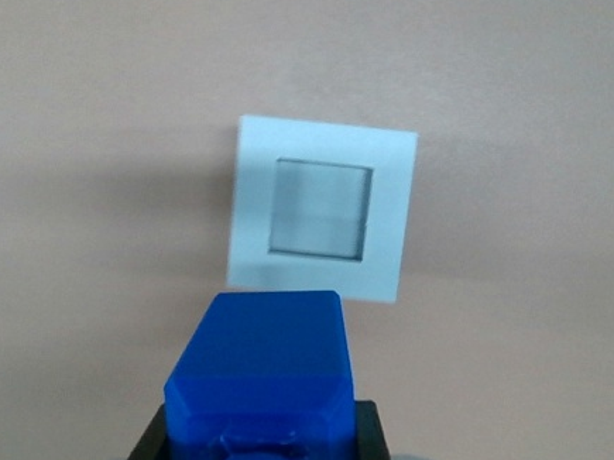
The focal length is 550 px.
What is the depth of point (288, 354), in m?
0.150
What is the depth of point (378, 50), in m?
0.345
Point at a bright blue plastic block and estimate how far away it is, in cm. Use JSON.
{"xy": [260, 402], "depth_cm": 13.2}
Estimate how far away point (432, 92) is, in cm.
34.9
